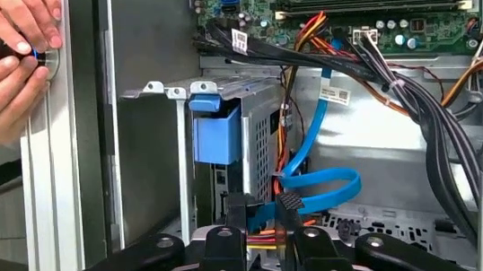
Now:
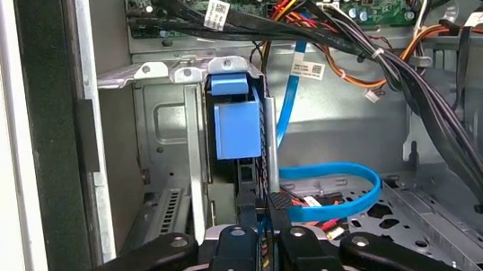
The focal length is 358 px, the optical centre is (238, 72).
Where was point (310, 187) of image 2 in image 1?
[354, 211]
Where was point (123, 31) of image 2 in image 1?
[191, 50]
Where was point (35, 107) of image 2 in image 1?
[79, 106]
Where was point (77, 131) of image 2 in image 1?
[101, 125]
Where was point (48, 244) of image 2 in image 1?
[82, 198]
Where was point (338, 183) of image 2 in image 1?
[386, 214]
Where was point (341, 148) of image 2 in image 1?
[392, 178]
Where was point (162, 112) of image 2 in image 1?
hidden
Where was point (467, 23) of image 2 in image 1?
out of view
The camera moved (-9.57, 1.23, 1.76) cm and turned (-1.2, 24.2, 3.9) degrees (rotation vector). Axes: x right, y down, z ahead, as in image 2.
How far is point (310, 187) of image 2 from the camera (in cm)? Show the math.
Match in image 1: (354, 211)
Lens distortion: small
With the camera's turn undone = (354, 211) rotated by (1.2, -24.2, -3.9) degrees = (207, 193)
Shift in x = 207 - 310 = -103 px
Pixels from centre = 207 - 238 = -31 px
Depth = (focal length * move right - pixels from centre * move ahead) / shift = (358 * (-9.57) - (-31) * 1.76) / (-103) = (-3426.06 - (-54.56)) / (-103) = -3371.5 / (-103) = 32.7 cm
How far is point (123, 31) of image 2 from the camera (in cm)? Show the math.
Match in image 1: (191, 50)
Lens distortion: small
With the camera's turn undone = (191, 50) rotated by (1.2, -24.2, -3.9) degrees = (15, 48)
Shift in x = 15 - 123 = -108 px
Pixels from centre = 15 - 238 = -223 px
Depth = (focal length * move right - pixels from centre * move ahead) / shift = (358 * (-9.57) - (-223) * 1.76) / (-108) = (-3426.06 - (-392.48)) / (-108) = -3033.58 / (-108) = 28.1 cm
